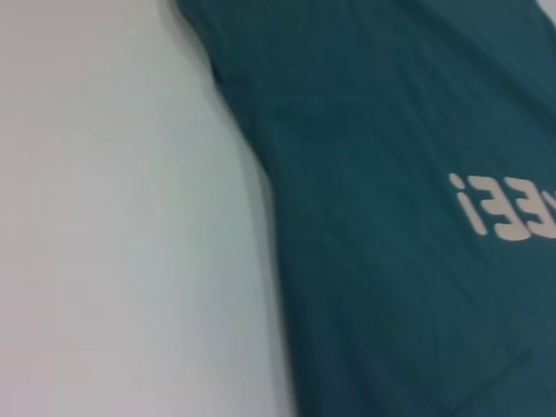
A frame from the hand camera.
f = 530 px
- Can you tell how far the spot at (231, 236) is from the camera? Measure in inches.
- 10.2 inches
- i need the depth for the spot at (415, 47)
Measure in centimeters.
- 45.3 centimeters
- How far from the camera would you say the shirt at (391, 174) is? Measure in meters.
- 0.336 meters
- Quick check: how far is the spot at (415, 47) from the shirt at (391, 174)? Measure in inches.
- 6.7 inches
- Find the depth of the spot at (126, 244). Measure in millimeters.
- 231 millimeters
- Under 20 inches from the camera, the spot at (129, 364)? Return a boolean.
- true
